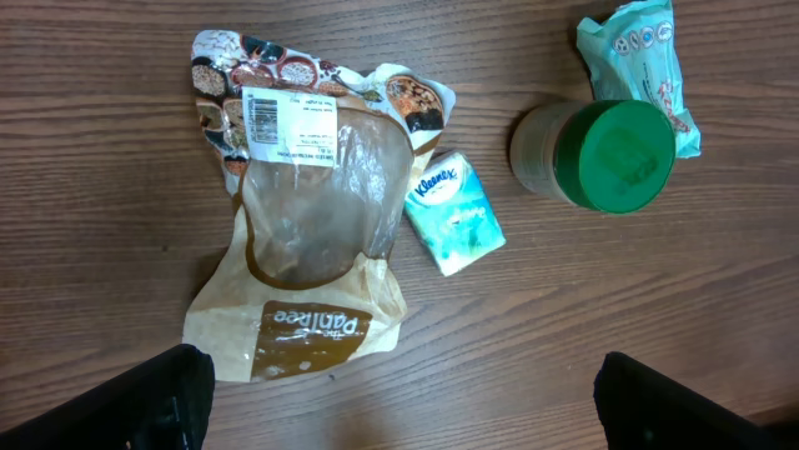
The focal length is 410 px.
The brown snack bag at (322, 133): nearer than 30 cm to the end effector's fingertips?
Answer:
yes
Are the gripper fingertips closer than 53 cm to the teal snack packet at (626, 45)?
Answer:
yes
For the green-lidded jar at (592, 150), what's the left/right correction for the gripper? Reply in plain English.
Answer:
10.8 cm right to line up with the green-lidded jar at (592, 150).
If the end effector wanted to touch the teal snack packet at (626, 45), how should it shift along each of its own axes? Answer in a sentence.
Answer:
In the gripper frame, the offset from the fingertips to the teal snack packet at (626, 45) is 15.5 cm right, 6.2 cm up and 23.4 cm forward.
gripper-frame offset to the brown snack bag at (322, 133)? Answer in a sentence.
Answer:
In the gripper's frame, the offset from the fingertips to the brown snack bag at (322, 133) is 4.3 cm left, 2.0 cm up and 15.0 cm forward.
